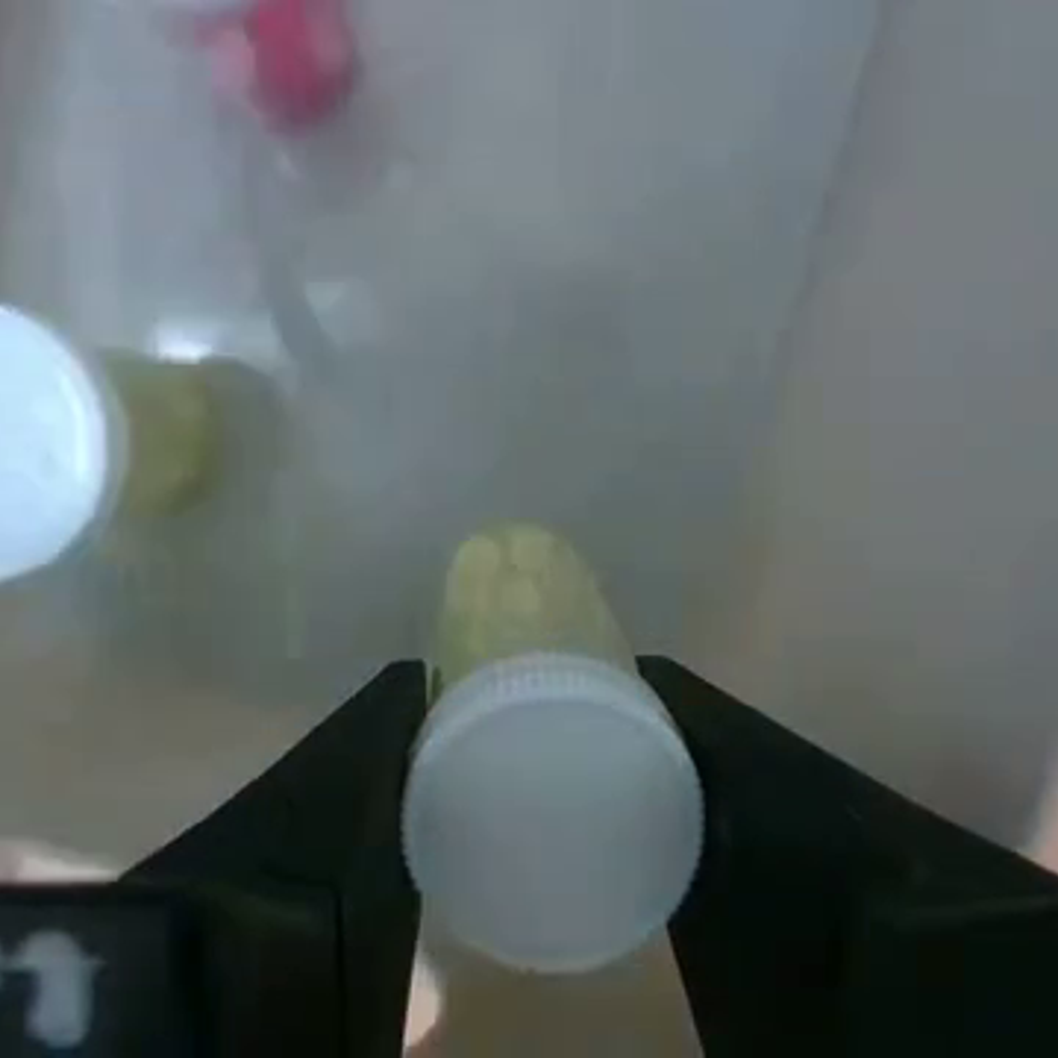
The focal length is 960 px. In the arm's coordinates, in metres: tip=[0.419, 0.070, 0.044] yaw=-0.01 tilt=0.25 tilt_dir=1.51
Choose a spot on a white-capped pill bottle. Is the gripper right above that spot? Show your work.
White-capped pill bottle: at (551, 809)
Where the gripper would land: (542, 706)
Error right in the picture: about -0.002 m
Error up in the picture: about -0.001 m
Picture right, in the arm's axes = (cos(yaw), sin(yaw)) = (cos(-0.01), sin(-0.01)) = (1.000, -0.010)
Picture up, in the arm's axes = (-sin(yaw), cos(yaw)) = (0.010, 1.000)
Move = error right * picture right + error up * picture up = -0.002 * (1.000, -0.010) + (-0.001) * (0.010, 1.000) = (-0.002, -0.001) m
Target = tip + move = (0.419, 0.070) + (-0.002, -0.001) = (0.417, 0.069) m
Distance to move = sqrt((-0.002)^2 + (-0.001)^2) = 0.002 m
Lined up (within 0.02 m)? 0.002 < 0.02, so yes
